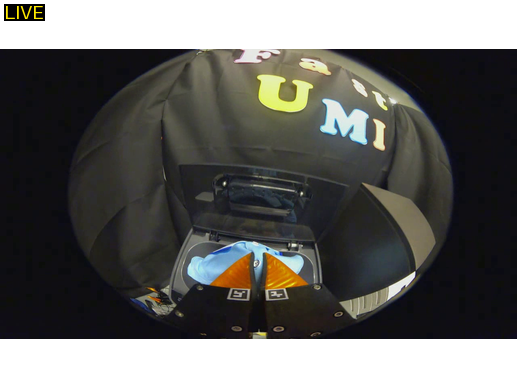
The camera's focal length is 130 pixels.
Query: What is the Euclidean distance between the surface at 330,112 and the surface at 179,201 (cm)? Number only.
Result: 110
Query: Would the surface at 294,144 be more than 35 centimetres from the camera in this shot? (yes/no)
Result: Yes.
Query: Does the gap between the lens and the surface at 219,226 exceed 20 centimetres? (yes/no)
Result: Yes.
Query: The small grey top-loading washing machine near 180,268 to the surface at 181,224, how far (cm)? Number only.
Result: 58
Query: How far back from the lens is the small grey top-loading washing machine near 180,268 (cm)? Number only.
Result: 23
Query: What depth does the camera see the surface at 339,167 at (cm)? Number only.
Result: 74
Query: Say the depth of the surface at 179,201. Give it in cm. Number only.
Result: 69
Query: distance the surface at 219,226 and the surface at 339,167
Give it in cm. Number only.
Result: 82
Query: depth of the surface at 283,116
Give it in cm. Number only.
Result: 57
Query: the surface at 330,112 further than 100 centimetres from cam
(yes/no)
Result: No.
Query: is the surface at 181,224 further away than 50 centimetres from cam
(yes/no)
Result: Yes.
